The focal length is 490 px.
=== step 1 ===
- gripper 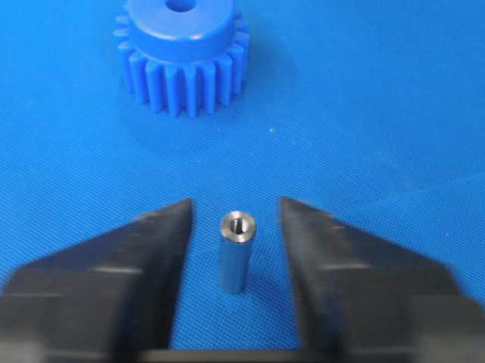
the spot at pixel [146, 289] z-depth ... 10.0 cm
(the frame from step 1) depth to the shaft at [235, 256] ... 16.7 cm
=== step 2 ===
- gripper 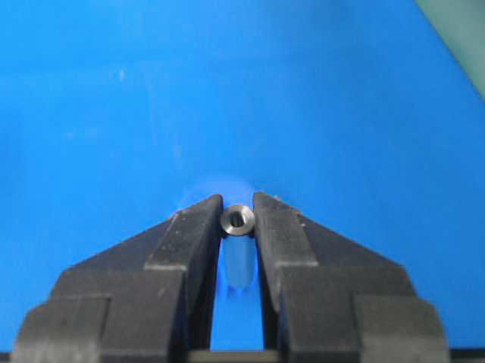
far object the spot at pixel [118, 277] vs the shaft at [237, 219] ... the shaft at [237, 219]
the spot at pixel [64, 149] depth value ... 34.7 cm
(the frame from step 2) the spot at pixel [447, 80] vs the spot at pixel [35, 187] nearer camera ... the spot at pixel [35, 187]
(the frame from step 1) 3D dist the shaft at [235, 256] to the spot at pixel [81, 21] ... 18.5 cm
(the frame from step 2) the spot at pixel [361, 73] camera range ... 41.9 cm
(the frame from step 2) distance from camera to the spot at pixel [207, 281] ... 13.0 cm
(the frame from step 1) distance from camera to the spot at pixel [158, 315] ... 12.0 cm
